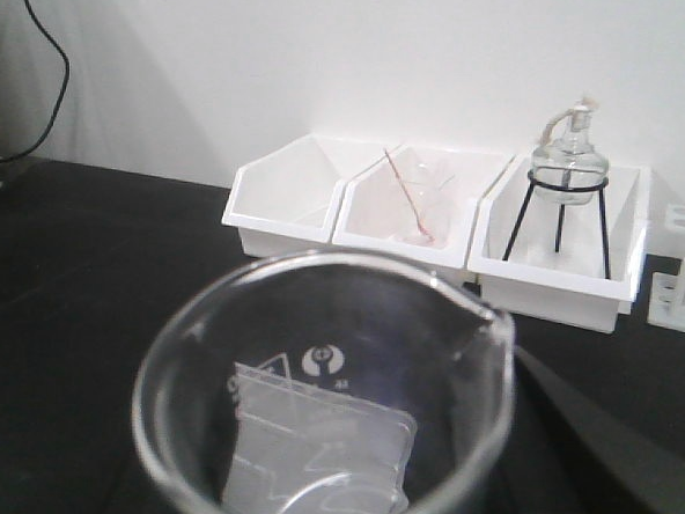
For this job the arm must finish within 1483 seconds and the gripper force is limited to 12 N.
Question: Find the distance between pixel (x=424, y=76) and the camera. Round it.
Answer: ~0.76 meters

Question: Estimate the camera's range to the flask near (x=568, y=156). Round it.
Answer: ~0.59 meters

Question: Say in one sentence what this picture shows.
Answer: A clear round container with white printed markings is close to the camera, with white bins and a glass vessel on a black stand behind it on a dark surface.

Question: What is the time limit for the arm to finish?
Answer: The time limit is 1483 seconds.

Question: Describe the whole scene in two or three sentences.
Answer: A large, clear round container with white markings fills much of the foreground. Behind it, a row of white open bins sits on a dark surface against a pale wall, and a glass vessel rests on a black three-legged stand at the right. A dark cable hangs at the upper left.

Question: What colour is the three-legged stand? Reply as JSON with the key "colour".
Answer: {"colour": "black"}

